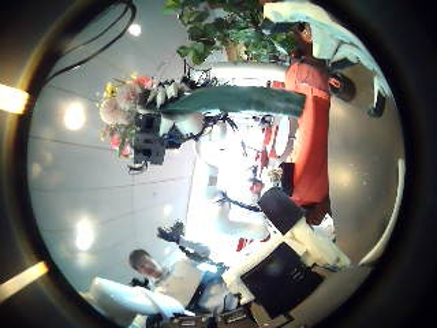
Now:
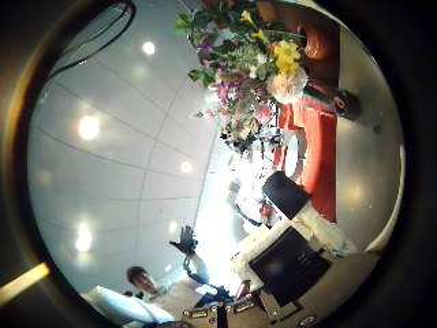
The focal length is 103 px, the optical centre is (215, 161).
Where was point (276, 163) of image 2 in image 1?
[266, 142]
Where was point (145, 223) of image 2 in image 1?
[140, 208]
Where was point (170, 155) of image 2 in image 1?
hidden
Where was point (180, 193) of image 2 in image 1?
[173, 174]
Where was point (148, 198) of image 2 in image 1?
[140, 183]
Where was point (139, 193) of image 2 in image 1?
[132, 178]
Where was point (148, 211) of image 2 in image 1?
[142, 195]
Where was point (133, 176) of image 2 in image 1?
[123, 162]
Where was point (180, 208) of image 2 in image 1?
[174, 189]
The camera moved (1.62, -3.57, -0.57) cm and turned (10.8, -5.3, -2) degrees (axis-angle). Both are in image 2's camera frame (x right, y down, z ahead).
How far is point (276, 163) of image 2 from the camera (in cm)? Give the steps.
Match in image 1: (266, 142)
Lens distortion: too large to triangulate
Depth: about 343.8 cm
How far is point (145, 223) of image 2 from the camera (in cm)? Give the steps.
Match in image 1: (140, 208)
Lens distortion: too large to triangulate
Depth: about 152.1 cm
